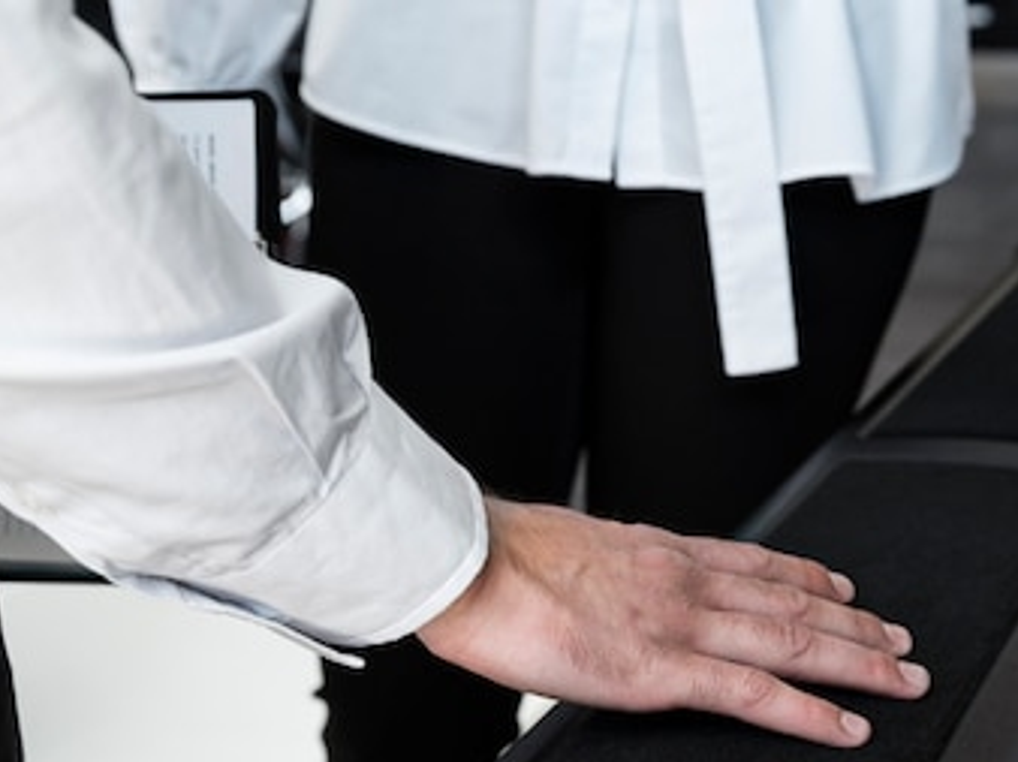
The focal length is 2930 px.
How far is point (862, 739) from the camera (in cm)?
126.1
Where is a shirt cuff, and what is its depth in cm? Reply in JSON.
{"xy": [368, 546], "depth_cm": 113.8}
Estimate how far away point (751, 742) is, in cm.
125.7
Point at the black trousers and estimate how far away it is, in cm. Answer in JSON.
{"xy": [561, 396], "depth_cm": 175.5}
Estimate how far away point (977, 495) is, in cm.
155.2
